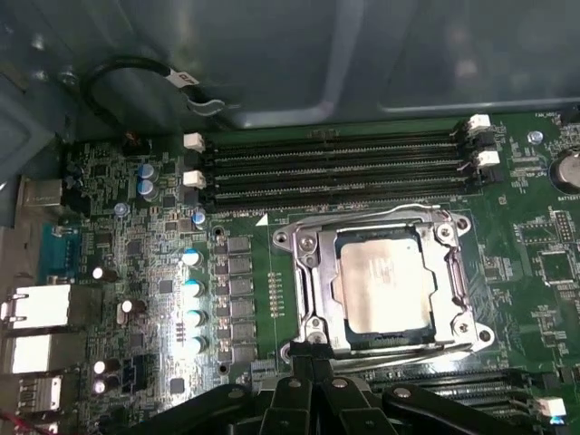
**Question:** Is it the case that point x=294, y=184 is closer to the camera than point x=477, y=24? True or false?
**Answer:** False.

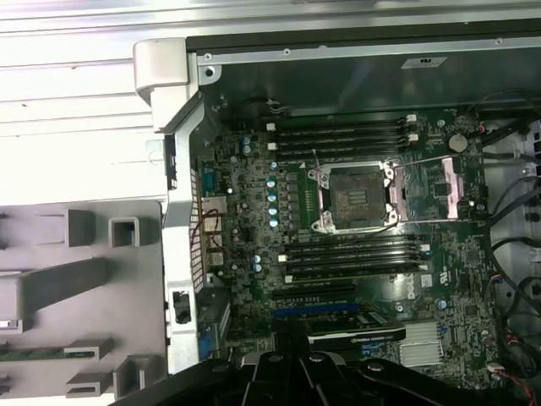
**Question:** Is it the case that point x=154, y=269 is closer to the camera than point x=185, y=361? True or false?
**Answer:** False.

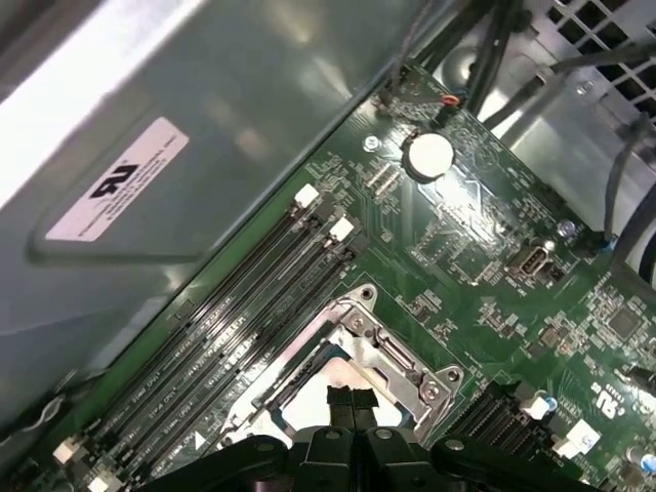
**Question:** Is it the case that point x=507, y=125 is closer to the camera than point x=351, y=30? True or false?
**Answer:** False.

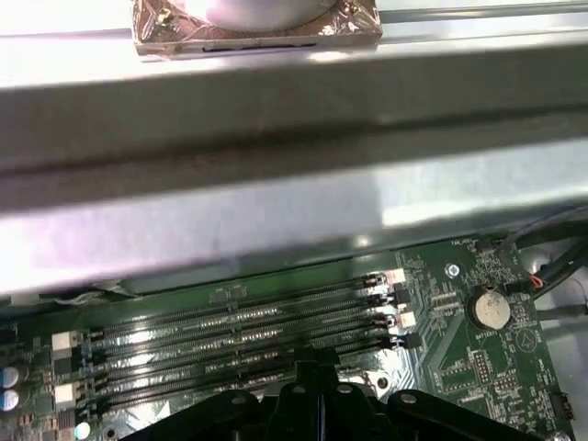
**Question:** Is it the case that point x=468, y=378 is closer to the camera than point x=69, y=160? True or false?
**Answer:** False.

